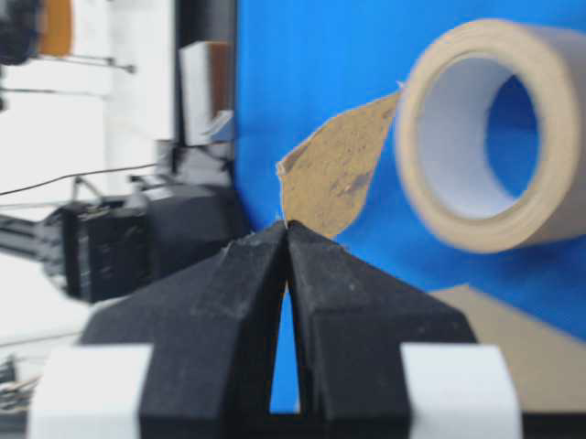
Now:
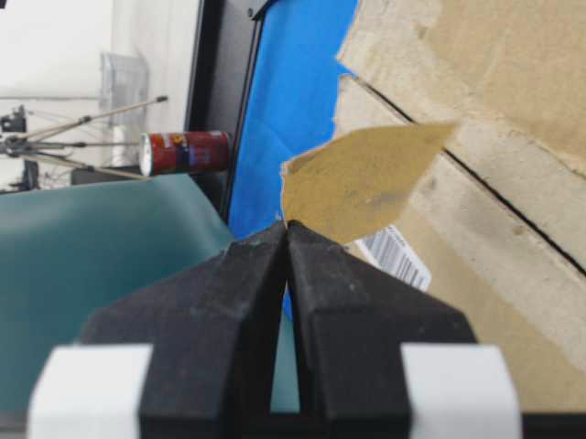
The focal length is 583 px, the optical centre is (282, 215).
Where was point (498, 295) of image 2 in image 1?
out of view
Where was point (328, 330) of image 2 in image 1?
on the gripper
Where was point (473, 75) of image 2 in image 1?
out of view
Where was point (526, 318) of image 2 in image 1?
out of view
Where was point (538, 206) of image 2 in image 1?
out of view
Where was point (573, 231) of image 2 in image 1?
out of view
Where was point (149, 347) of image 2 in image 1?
on the gripper
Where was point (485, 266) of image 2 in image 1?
out of view
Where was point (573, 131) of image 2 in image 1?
out of view
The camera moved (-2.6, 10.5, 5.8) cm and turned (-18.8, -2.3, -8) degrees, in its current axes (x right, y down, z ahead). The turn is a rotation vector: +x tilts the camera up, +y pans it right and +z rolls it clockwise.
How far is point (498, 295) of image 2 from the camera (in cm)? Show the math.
Same point in image 1: out of view, so can't triangulate
Depth by eye ~ 13.6 cm
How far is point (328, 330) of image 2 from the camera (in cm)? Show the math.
Same point in image 1: it moves with the camera, so can't triangulate
Depth by eye ~ 6.9 cm
